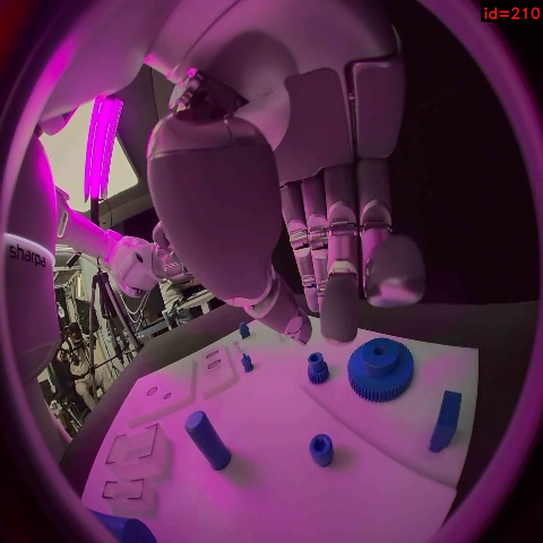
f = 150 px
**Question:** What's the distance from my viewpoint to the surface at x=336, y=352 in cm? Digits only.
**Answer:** 16.5

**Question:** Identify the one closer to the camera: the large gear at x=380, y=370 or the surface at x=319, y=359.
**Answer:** large gear at x=380, y=370

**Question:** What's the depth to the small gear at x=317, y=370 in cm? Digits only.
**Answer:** 13.2

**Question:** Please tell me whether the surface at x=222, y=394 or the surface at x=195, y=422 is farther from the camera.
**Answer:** surface at x=222, y=394

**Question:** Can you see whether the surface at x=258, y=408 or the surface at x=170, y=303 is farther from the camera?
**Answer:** surface at x=170, y=303

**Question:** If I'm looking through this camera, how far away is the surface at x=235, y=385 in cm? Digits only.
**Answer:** 17.2

